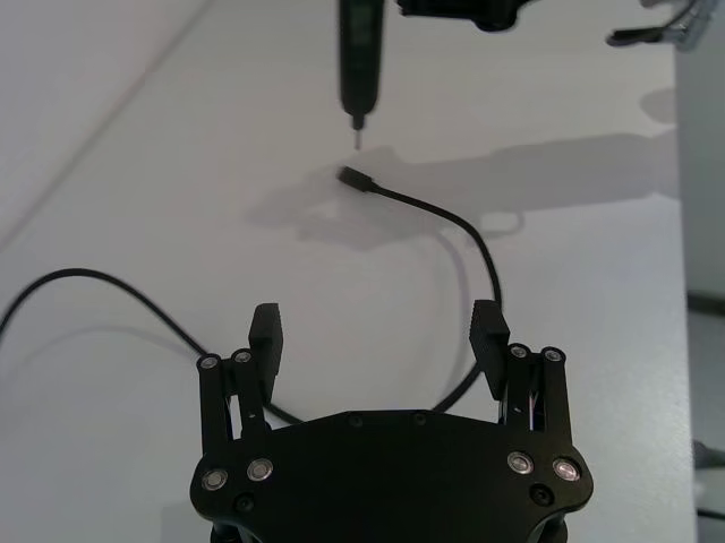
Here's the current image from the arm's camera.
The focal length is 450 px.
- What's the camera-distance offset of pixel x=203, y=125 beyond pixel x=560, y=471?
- By about 15.6 in.
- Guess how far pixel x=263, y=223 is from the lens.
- Close to 15.2 in.
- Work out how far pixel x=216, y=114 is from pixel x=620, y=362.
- Best guess: 18.2 in.
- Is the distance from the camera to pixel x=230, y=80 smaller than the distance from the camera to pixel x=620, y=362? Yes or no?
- No.
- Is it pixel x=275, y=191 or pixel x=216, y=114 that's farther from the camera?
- Pixel x=216, y=114.
